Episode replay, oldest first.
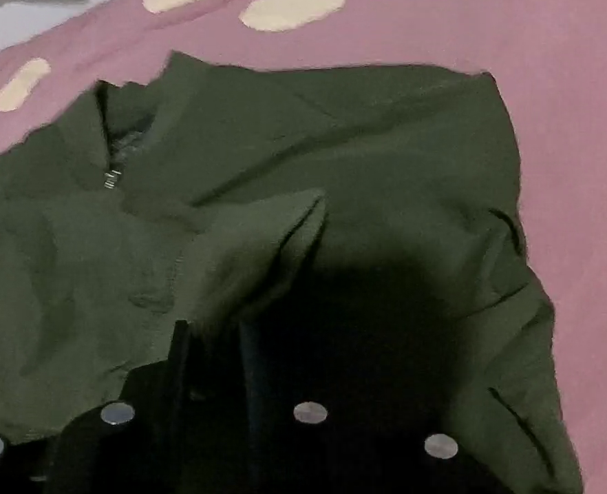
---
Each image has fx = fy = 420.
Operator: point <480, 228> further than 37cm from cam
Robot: nope
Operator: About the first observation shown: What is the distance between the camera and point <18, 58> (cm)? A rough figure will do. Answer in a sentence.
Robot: Seen from the camera, point <18, 58> lies at a depth of 53cm.
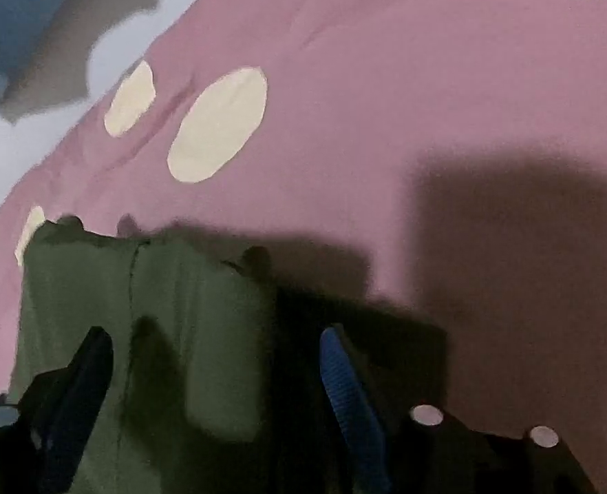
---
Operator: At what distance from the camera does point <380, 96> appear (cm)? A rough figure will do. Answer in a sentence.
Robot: From the viewpoint of this photo, point <380, 96> is 19cm away.
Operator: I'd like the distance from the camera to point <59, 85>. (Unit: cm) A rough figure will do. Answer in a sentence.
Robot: The distance from the camera to point <59, 85> is 67cm.
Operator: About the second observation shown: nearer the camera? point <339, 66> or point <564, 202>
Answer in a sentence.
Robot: Of point <339, 66> and point <564, 202>, the lower depth value goes to point <564, 202>.
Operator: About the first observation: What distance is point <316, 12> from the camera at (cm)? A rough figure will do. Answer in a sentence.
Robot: Looking through the camera, point <316, 12> is about 35cm away.
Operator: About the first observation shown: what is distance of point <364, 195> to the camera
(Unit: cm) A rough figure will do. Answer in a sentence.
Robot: The z-distance from the camera to point <364, 195> is 19cm.
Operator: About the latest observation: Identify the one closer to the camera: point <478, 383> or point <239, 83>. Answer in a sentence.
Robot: Of point <478, 383> and point <239, 83>, the lower depth value goes to point <478, 383>.
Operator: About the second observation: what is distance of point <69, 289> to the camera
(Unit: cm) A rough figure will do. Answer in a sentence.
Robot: By my estimate, point <69, 289> is 15cm from the camera.
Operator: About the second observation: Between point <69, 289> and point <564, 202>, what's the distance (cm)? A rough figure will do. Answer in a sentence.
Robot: distance from point <69, 289> to point <564, 202> is roughly 18cm
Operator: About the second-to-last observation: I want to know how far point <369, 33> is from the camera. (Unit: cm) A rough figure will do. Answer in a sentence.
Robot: The estimated depth of point <369, 33> from the camera is 31cm.
